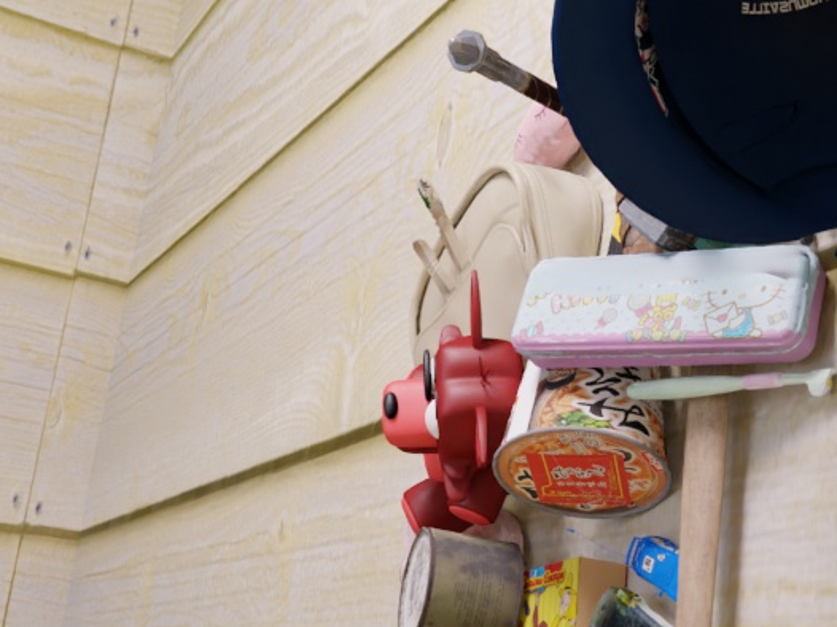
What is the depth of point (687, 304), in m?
0.930
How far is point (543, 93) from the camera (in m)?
0.819
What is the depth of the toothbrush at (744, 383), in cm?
92.7
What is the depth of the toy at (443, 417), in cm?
112.3
